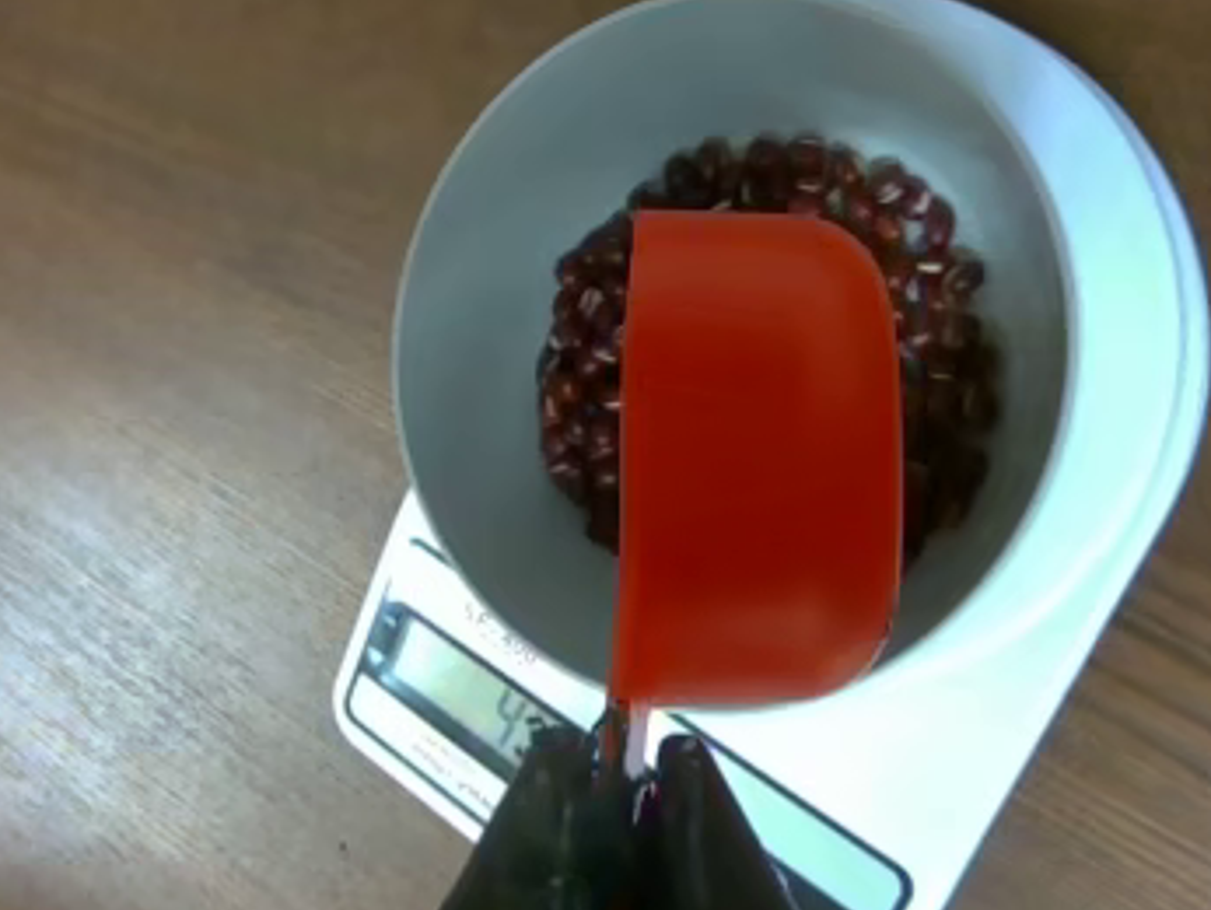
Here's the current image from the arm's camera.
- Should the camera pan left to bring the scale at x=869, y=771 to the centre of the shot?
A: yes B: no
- B
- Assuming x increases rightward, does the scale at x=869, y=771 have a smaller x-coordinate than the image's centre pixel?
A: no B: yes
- A
